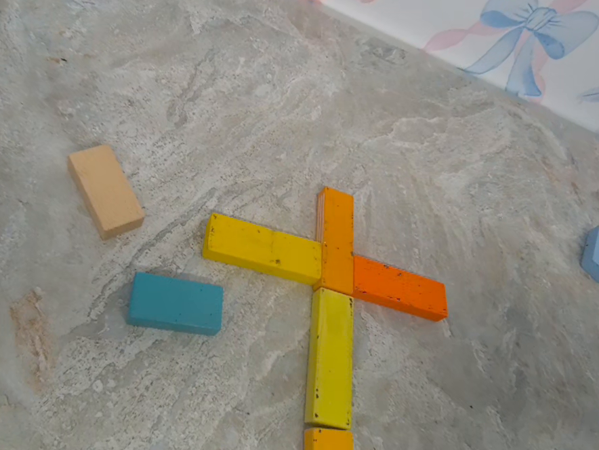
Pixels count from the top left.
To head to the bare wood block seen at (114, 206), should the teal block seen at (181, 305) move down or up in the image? up
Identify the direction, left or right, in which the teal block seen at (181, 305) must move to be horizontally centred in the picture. right
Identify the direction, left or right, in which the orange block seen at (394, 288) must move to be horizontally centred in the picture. left
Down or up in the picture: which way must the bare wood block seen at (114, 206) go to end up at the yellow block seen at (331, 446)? down
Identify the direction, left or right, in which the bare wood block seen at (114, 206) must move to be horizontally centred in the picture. right
